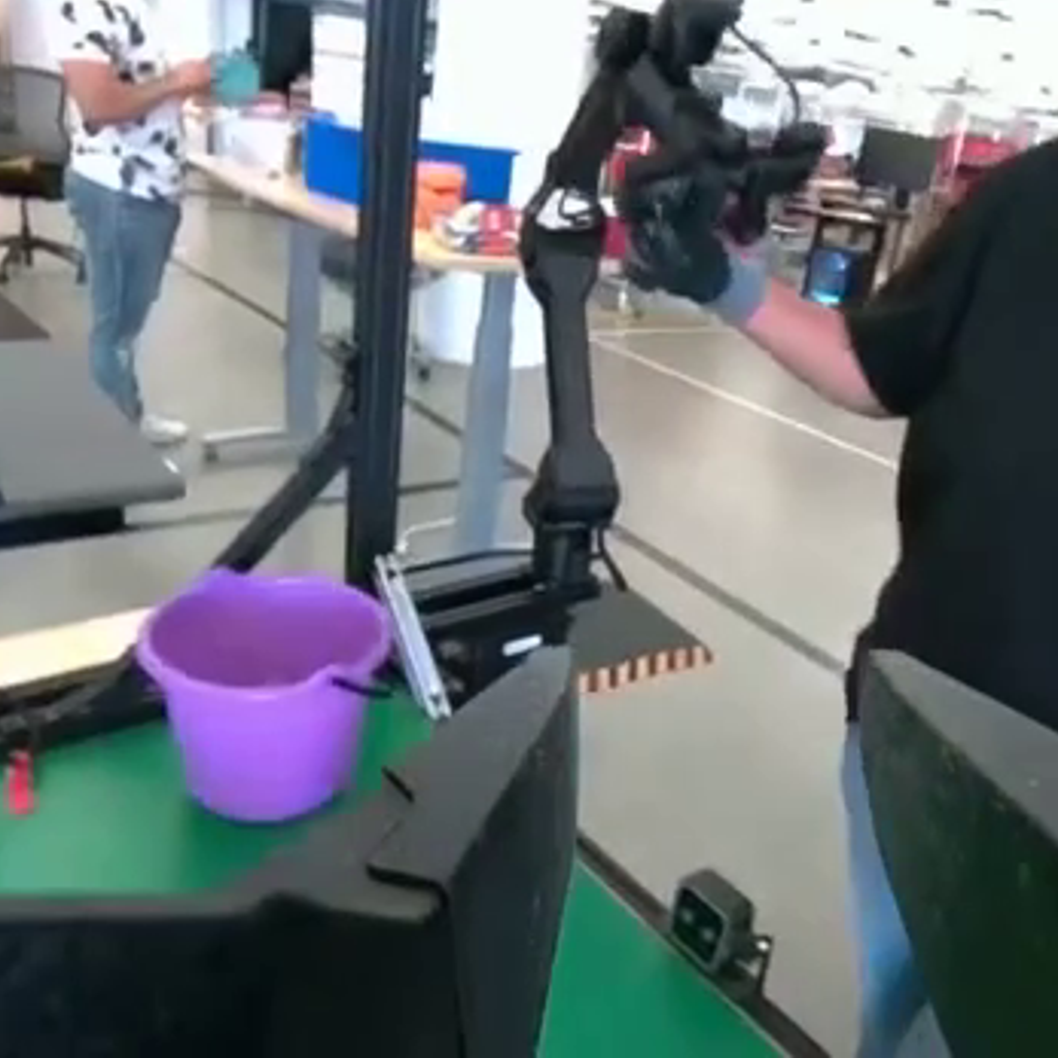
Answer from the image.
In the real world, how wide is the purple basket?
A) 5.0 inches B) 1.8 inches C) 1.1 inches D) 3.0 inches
A)

